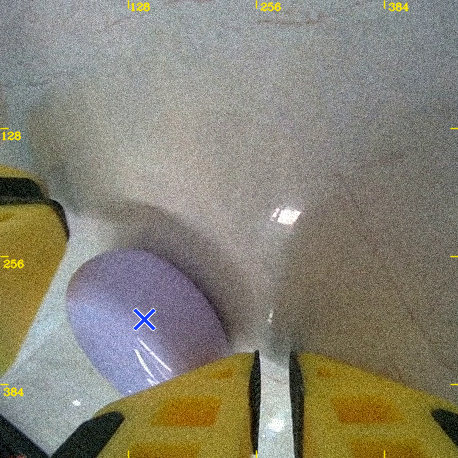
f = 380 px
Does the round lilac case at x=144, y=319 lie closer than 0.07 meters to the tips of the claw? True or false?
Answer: true
